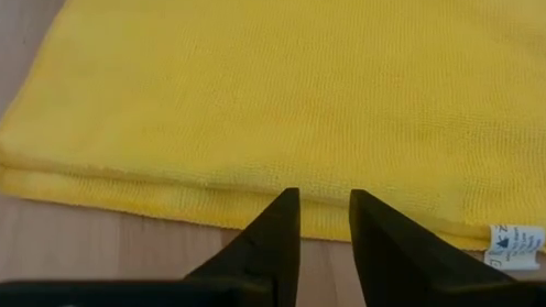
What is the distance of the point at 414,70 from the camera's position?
0.188 meters

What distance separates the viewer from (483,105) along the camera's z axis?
0.585 feet

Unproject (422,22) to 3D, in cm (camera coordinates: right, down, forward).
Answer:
(8.6, -7.5, 19.8)

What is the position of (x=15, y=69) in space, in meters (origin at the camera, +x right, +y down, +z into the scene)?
(-0.145, -0.047, 0.210)

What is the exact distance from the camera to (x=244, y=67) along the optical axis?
198 mm

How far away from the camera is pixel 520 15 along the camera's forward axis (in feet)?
0.637

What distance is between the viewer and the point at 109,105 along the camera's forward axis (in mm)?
196

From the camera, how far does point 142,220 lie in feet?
0.574

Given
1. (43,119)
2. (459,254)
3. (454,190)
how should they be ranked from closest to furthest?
(459,254) < (454,190) < (43,119)

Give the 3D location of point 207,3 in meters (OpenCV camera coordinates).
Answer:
(-0.039, -0.089, 0.215)

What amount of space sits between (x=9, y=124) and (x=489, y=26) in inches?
10.47

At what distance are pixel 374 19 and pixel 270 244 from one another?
0.173 m

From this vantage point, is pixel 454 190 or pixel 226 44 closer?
pixel 454 190

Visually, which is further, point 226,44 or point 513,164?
point 226,44

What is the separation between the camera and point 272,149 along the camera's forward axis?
7.11 inches

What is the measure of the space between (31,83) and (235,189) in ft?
0.432

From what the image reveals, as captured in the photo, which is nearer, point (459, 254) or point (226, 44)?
point (459, 254)

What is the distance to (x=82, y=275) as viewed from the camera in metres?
0.169

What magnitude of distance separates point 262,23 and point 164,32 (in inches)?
2.24

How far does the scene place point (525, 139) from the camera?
0.560 feet

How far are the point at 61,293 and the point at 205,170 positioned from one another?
14.4 centimetres

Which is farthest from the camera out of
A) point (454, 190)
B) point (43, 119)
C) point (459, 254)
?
point (43, 119)

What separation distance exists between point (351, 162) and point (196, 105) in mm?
86
